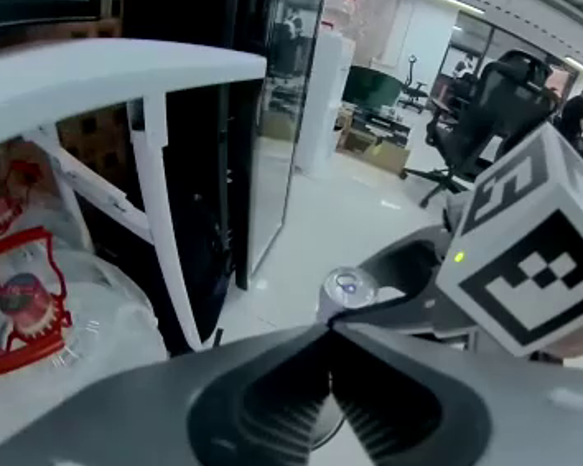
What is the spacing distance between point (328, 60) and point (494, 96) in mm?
918

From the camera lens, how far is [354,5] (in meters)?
0.99

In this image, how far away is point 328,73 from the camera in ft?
3.78

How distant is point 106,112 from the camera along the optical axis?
22.72 inches

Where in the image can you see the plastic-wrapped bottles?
(41, 318)

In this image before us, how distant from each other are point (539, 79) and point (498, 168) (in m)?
1.43

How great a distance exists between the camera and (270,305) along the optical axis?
84.9 centimetres

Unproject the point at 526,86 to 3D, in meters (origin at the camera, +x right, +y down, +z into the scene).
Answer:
(1.145, -0.703, 0.770)

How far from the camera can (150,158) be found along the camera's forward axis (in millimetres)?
254

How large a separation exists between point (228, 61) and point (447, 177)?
5.911 ft

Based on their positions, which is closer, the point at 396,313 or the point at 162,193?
the point at 396,313

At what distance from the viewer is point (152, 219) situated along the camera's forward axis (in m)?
0.31

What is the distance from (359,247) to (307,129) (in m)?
0.76

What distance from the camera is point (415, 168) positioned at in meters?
1.94

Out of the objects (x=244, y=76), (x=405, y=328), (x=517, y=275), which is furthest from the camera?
(x=244, y=76)

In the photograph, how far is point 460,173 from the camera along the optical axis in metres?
1.27

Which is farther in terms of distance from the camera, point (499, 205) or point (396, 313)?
point (396, 313)

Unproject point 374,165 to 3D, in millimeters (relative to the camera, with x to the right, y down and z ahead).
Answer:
(658, -535, 1844)
